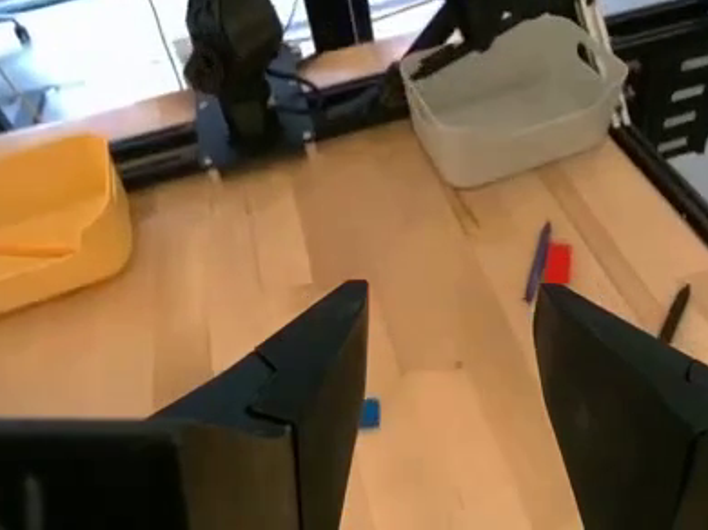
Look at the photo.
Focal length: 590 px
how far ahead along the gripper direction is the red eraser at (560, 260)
I'd say 0.361 m.
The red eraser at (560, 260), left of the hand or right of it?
Looks like right.
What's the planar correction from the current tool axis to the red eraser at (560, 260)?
Shift 0.124 m right and 0.157 m down.
